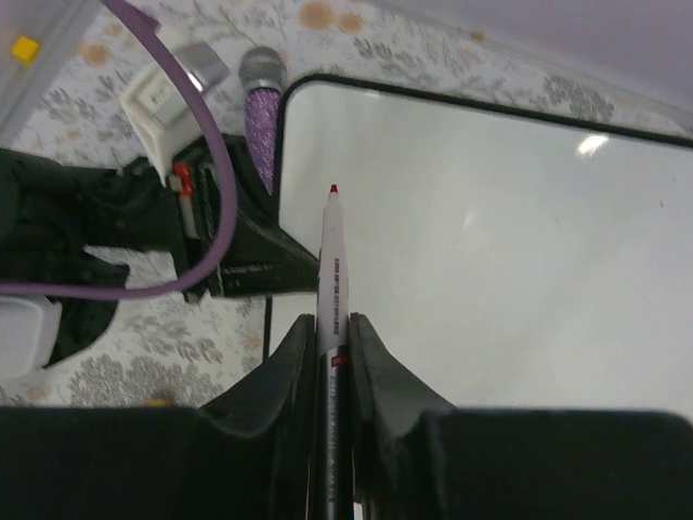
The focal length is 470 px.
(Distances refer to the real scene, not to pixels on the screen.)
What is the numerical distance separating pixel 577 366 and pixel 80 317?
348 millimetres

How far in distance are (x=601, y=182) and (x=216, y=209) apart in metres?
0.221

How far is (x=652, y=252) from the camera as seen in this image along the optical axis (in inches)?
11.14

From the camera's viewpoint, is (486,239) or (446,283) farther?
(446,283)

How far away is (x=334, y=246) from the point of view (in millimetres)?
162

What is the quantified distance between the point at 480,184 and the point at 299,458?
22.6 cm

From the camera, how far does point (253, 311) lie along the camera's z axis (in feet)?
1.513

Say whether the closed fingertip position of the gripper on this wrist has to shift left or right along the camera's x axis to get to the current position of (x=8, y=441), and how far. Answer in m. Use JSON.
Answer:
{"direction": "left", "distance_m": 0.019}

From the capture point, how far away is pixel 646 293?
298 millimetres

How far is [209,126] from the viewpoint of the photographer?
19.2 cm

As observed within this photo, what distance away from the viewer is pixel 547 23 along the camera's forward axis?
49.7 centimetres

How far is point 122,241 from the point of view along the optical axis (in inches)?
11.56

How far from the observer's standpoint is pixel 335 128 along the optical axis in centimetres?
26.4

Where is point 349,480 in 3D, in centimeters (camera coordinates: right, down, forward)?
(0.0, 4.4, 9.3)

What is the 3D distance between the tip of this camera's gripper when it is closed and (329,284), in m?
0.012

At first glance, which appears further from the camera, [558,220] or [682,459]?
[558,220]

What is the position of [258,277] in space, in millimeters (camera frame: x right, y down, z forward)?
(-59, 12, 314)

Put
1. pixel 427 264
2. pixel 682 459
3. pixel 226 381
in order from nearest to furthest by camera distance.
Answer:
pixel 682 459, pixel 427 264, pixel 226 381

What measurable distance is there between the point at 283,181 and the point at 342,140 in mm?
46

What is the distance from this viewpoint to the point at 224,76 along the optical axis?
0.266m

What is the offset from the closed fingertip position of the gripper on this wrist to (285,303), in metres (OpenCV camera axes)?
(-0.041, 0.013, 0.199)

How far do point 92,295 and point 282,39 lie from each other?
1.238 ft

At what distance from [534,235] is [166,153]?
220 millimetres

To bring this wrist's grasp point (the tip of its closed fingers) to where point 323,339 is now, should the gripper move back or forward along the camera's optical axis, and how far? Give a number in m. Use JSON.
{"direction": "back", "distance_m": 0.022}

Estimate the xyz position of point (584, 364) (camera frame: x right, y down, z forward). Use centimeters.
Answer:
(17.0, 7.5, 33.6)

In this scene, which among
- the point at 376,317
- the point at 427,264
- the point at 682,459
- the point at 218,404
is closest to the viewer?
the point at 682,459

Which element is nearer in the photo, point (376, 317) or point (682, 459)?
point (682, 459)
